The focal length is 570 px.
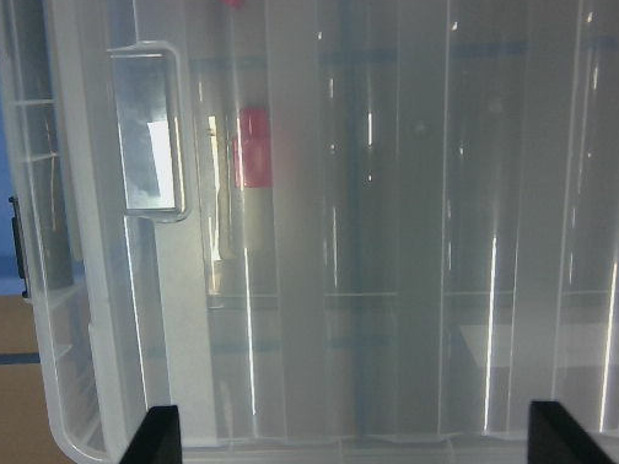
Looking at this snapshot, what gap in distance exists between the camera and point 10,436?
1.684ft

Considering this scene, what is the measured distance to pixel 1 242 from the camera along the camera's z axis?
1.521 ft

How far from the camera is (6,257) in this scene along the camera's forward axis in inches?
18.33

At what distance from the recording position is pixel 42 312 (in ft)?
0.94

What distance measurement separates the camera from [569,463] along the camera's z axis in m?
0.12

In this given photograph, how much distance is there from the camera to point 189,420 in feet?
1.01

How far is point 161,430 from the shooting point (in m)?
0.13

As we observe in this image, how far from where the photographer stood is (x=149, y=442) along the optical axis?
12.7 centimetres
